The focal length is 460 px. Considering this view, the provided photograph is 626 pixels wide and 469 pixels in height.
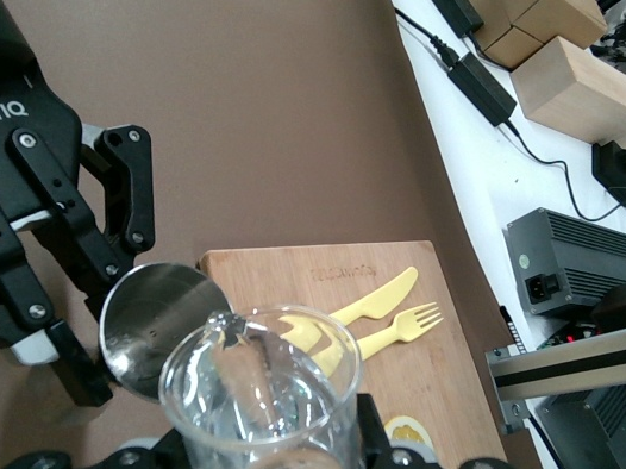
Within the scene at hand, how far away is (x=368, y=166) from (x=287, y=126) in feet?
0.32

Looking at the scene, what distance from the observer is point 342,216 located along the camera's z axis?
0.44 m

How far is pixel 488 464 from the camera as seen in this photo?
0.11 metres

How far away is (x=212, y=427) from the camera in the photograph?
0.433ft

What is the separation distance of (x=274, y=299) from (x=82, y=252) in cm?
17.6

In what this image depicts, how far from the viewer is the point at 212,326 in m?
0.15

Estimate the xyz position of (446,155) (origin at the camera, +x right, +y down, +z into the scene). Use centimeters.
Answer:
(17.0, -10.1, 58.7)

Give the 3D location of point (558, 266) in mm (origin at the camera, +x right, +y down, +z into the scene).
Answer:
(277, 36, 511)

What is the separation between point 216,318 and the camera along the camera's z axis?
0.16 meters

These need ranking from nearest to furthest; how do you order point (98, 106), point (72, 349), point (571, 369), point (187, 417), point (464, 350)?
point (187, 417) < point (72, 349) < point (98, 106) < point (571, 369) < point (464, 350)

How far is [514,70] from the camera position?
0.78 metres

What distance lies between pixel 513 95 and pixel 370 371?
1.985 feet

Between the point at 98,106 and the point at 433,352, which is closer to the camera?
the point at 98,106

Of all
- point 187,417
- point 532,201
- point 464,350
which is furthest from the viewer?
point 532,201

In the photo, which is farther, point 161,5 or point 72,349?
point 161,5

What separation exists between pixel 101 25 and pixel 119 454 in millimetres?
378

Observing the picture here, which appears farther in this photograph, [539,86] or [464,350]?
[539,86]

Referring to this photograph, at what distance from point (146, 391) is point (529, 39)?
786 mm

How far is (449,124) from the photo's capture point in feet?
2.04

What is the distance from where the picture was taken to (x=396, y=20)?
652 millimetres

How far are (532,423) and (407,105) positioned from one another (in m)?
0.39

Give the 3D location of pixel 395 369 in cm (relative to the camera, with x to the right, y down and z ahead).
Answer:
(6.8, 11.2, 37.6)

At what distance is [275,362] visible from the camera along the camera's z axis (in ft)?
0.48
